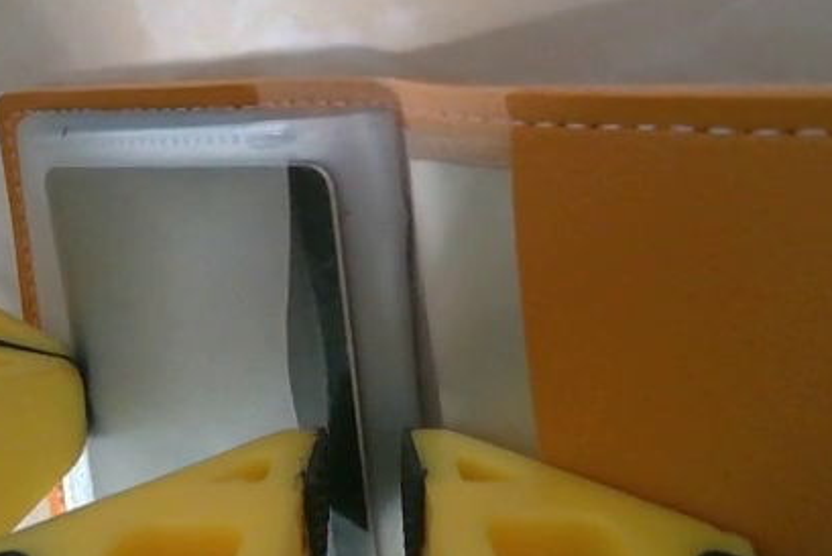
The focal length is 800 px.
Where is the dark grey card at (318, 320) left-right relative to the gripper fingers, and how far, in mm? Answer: Left 6 mm.
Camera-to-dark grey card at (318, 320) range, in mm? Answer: 96 mm.
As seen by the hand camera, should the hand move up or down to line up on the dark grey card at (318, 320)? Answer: Up.
